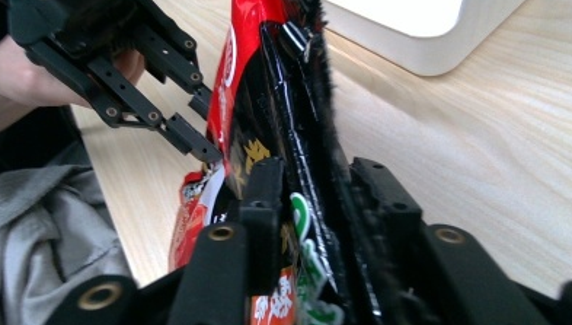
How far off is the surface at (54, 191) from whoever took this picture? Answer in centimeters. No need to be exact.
roughly 37 cm

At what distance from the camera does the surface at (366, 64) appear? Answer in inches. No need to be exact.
roughly 10 in

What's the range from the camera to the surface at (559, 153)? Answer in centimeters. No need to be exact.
roughly 18 cm

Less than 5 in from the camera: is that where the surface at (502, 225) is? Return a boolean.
false

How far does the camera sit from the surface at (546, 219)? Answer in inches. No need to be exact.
roughly 7 in

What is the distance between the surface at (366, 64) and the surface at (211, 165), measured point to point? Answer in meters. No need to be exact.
roughly 0.15 m

